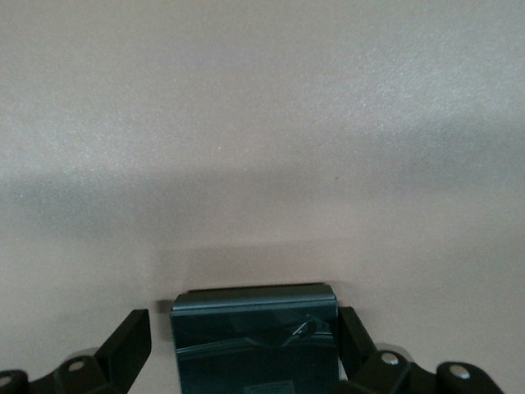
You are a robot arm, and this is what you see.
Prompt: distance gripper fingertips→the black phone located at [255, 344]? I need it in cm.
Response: 3.1 cm

